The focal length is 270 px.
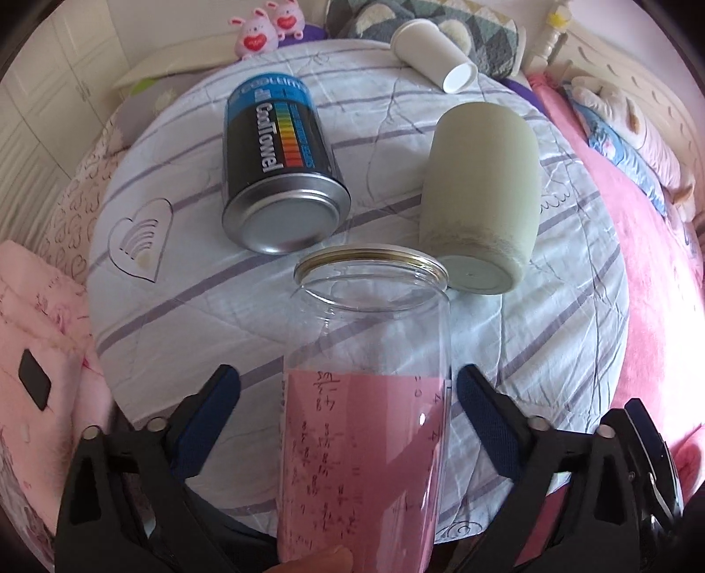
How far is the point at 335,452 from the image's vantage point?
0.227 feet

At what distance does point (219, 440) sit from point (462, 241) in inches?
6.20

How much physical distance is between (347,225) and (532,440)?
5.80 inches

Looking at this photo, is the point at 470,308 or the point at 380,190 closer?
the point at 470,308

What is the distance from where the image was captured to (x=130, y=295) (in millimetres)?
137

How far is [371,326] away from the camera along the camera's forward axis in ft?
0.281

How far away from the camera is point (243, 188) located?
102mm

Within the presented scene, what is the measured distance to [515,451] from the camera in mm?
60

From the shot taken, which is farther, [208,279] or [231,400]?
[208,279]

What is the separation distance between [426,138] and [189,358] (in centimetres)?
23.8

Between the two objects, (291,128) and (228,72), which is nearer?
(291,128)

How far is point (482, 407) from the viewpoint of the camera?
8.5 cm

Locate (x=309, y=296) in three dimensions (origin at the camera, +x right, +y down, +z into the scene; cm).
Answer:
(-1.3, 0.2, 9.6)

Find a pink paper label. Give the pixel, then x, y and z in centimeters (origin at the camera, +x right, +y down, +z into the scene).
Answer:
(363, 432), at (0.5, 4.1, 7.1)

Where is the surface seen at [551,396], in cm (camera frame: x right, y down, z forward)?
(13.6, 7.1, 13.1)

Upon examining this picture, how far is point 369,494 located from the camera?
6.3cm

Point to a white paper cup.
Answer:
[434, 55]

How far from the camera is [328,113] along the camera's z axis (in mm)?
200

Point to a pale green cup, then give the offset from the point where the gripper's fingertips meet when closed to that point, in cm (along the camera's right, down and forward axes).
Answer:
(480, 194), offset (6.4, -8.0, -1.8)

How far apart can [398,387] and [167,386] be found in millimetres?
129
